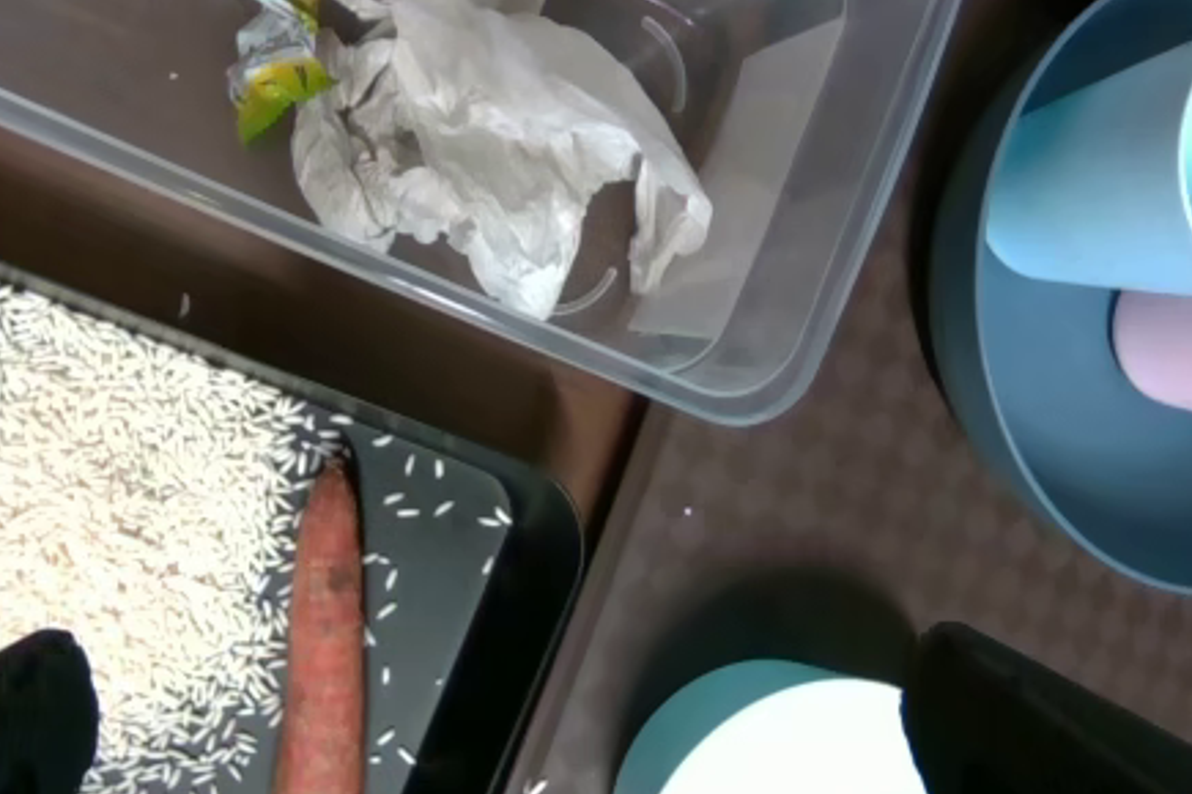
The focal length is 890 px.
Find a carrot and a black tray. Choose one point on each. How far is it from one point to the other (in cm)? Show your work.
Carrot: at (316, 784), depth ~ 24.4 cm
Black tray: at (464, 647), depth ~ 27.6 cm
Difference in the image plane ~ 4.8 cm
Depth difference = 27.6 - 24.4 = 3.2 cm
Straight-line distance = sqrt(difference in the image plane**2 + depth difference**2) = sqrt(4.8**2 + 3.2**2) = 5.8 cm
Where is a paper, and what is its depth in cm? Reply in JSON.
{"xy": [489, 116], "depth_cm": 21.3}
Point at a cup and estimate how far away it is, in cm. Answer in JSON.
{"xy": [1176, 182], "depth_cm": 23.0}
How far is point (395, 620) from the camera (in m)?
0.270
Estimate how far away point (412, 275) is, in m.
0.171
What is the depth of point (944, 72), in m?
0.304
